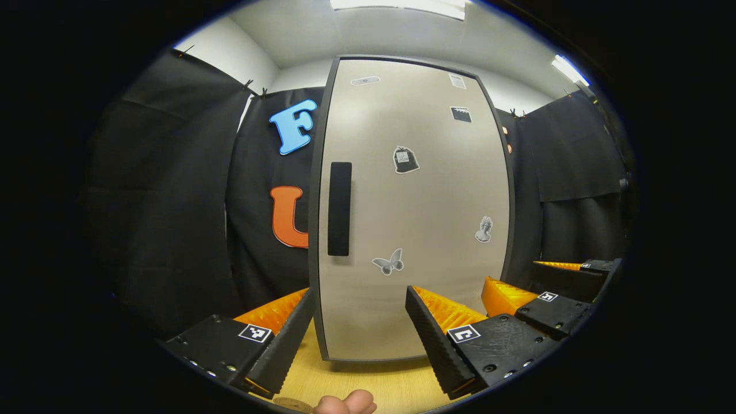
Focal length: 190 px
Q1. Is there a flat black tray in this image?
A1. No

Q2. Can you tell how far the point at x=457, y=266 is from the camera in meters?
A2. The point at x=457, y=266 sits about 0.270 meters away.

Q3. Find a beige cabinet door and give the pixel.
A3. x=414, y=230

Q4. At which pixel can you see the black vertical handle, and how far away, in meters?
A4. x=339, y=208, 0.245 meters

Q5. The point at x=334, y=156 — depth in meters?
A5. It's roughly 0.268 meters from the lens.

